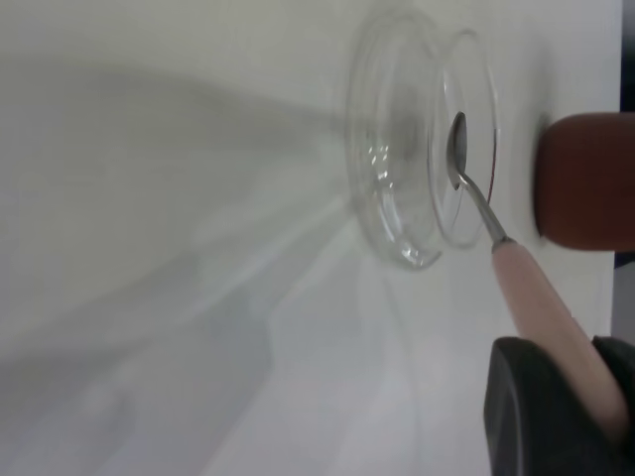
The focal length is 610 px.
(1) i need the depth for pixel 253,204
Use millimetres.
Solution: 151 millimetres
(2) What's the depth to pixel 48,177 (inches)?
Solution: 4.1 inches
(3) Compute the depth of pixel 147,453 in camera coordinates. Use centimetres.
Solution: 12.3 centimetres
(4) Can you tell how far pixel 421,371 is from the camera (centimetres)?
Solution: 24.8 centimetres
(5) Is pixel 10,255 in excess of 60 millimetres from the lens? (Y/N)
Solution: Y
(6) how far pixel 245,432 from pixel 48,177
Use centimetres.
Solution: 7.9 centimetres
